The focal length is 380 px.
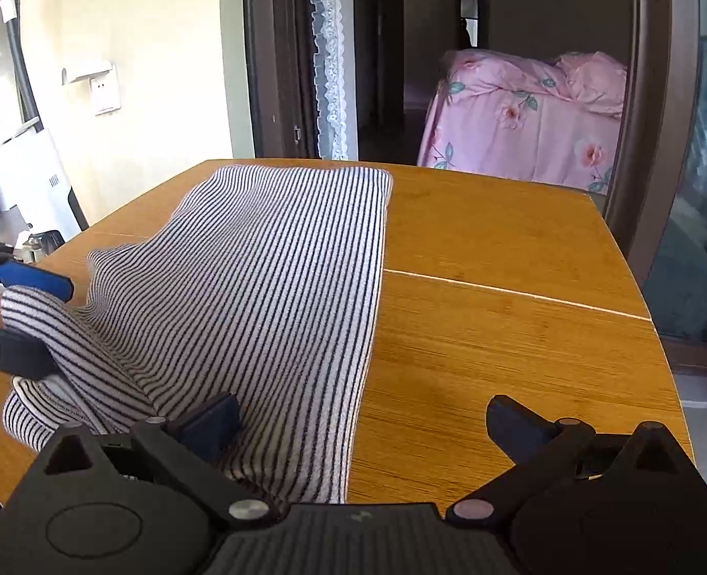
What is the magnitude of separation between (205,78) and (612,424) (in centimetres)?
74.5

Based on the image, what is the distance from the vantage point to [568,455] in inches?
2.60

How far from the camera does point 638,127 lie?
1.734 ft

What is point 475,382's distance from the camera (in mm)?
179

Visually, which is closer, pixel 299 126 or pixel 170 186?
pixel 170 186

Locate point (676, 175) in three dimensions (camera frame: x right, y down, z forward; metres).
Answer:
(0.604, -0.221, 0.502)

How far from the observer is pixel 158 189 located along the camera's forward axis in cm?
47.0

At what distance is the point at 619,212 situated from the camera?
2.064 ft

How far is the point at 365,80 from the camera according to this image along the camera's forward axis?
8.472 feet

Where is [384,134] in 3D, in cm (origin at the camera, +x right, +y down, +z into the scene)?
(22.9, -116.2, 273.7)

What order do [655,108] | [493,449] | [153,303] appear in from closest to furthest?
1. [493,449]
2. [153,303]
3. [655,108]

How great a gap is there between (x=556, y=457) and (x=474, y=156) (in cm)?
122.4

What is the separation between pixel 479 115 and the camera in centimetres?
106.1

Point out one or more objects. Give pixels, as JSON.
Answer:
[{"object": "white appliance", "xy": [35, 176]}]

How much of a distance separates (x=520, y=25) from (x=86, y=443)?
317.7 centimetres

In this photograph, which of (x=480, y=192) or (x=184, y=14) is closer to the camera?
(x=480, y=192)

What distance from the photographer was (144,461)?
69mm

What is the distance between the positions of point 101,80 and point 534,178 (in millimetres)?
1262
